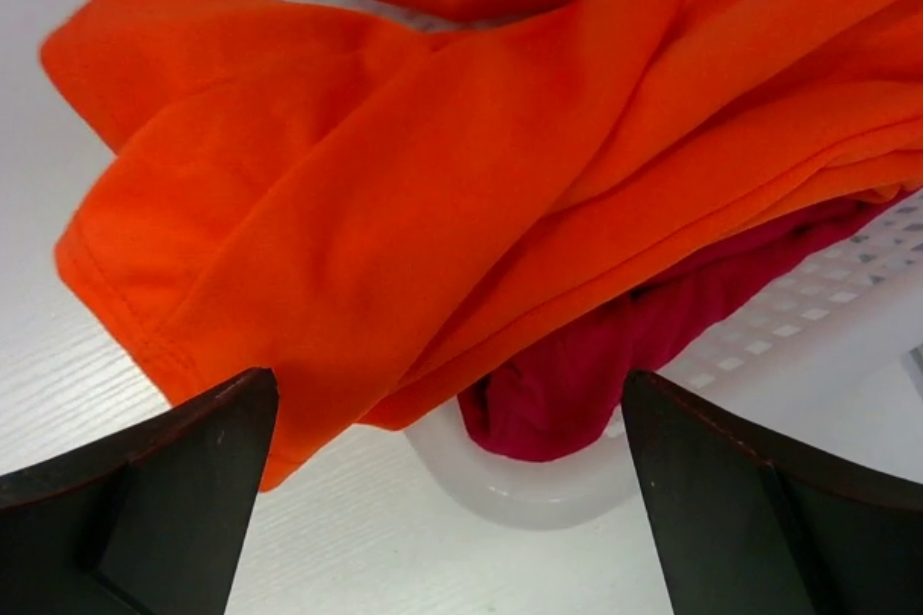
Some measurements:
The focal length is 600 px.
Keeping the camera still, which direction would the basket @ (855, 308) have to move to be centred left-to-right in the image? Choose left or right.
A: right
B: left
B
Horizontally speaking, would a leftward step take the gripper toward the orange cloth @ (354, 203)?
A: No
B: Yes
B
To get to the orange cloth @ (354, 203), what vertical direction in the photo does the basket @ (855, 308) need to move in?
A: down
B: up
B
